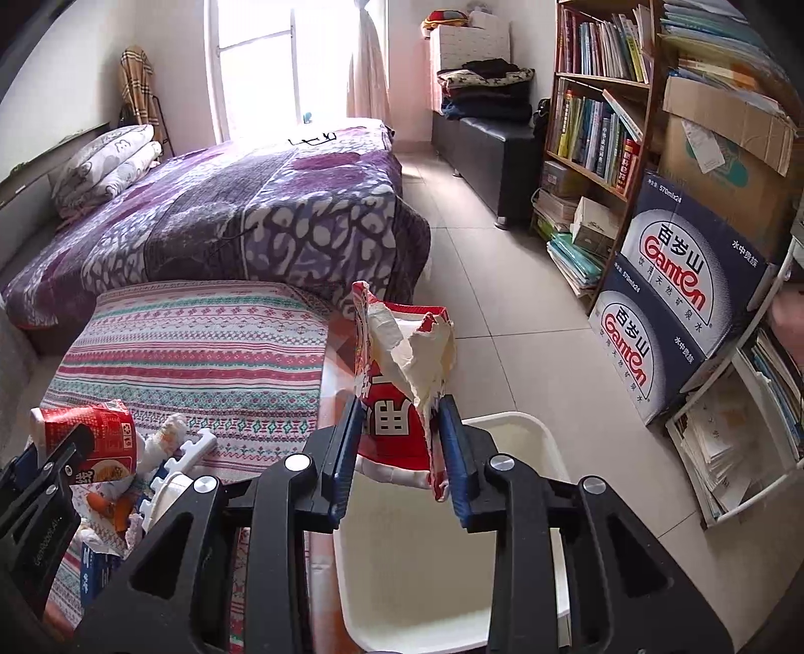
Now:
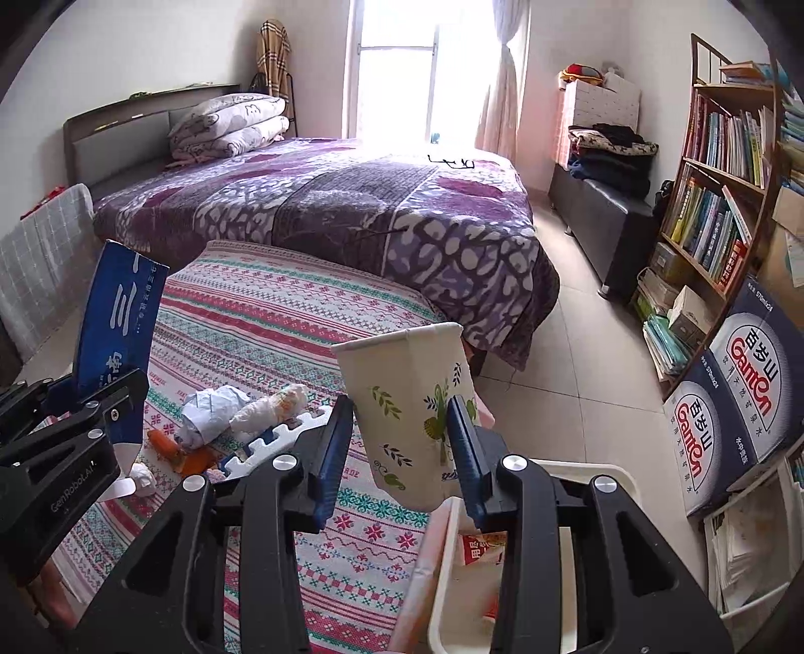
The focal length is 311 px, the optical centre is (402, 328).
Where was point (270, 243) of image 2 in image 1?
[146, 280]
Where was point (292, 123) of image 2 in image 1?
[165, 144]
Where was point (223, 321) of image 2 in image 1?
[117, 372]
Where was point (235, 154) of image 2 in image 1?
[114, 195]
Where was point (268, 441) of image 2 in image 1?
[163, 478]
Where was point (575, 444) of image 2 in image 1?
[497, 385]
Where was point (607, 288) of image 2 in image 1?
[503, 219]
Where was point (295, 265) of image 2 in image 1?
[168, 295]
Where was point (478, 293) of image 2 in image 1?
[338, 266]
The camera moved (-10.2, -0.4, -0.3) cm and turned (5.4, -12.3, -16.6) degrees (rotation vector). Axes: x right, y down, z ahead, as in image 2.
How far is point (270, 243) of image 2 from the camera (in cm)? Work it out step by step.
In image 1: (146, 280)
Lens distortion: too large to triangulate
Depth by eye ≈ 61.2 cm
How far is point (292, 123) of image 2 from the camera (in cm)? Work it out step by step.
In image 1: (165, 144)
Lens distortion: too large to triangulate
Depth by eye ≈ 224.0 cm
